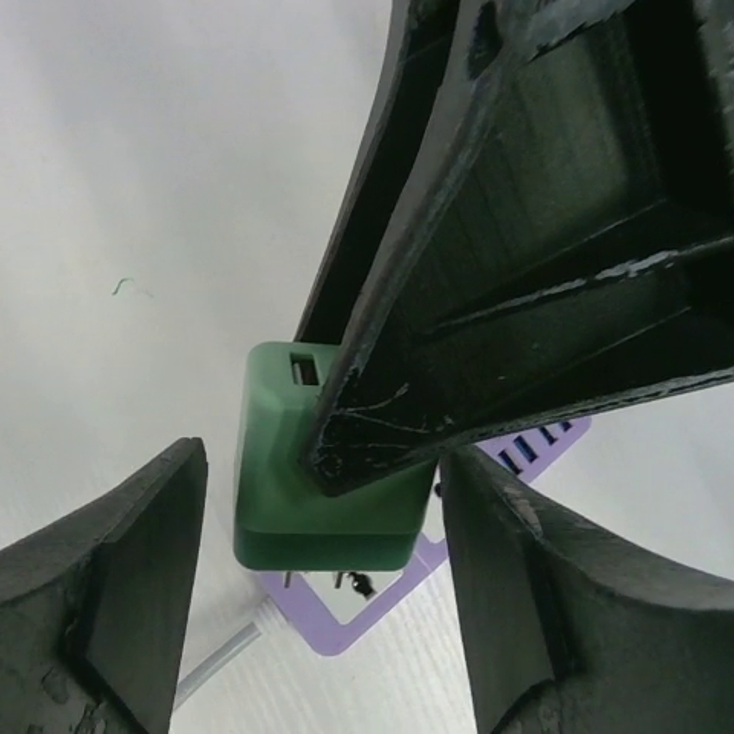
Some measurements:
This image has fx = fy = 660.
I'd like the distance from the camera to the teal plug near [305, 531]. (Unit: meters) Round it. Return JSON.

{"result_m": 0.14}

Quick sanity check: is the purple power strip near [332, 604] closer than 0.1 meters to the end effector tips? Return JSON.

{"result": false}

